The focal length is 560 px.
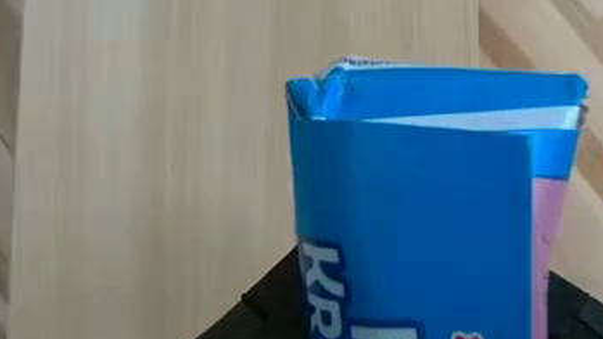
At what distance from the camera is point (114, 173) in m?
0.242

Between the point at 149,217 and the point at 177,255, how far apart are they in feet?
0.064

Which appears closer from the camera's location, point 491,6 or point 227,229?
point 227,229

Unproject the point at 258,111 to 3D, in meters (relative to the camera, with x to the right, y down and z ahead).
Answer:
(-0.017, -0.024, 0.237)

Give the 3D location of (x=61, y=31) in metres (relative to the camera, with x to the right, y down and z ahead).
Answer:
(-0.102, -0.059, 0.247)

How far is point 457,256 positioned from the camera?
0.053m

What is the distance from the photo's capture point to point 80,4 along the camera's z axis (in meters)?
0.247

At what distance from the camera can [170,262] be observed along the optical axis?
0.237 m

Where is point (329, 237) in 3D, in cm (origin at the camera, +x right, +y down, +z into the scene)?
(0.3, 0.7, 5.6)

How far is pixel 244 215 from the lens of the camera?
0.235 metres

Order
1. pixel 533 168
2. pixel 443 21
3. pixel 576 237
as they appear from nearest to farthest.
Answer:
pixel 533 168 → pixel 443 21 → pixel 576 237

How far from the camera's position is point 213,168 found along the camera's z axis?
0.237m

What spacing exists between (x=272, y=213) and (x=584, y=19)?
0.599 feet

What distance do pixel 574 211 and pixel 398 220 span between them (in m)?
0.244

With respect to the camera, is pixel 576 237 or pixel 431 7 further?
pixel 576 237

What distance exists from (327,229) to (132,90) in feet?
0.670

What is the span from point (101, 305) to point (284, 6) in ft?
0.478

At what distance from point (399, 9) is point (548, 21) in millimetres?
90

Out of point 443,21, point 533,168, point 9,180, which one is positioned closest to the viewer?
point 533,168

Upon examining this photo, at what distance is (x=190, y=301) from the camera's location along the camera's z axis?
0.236m

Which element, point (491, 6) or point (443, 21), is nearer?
point (443, 21)

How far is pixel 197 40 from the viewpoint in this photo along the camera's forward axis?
0.790 ft

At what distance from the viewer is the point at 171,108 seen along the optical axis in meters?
0.241
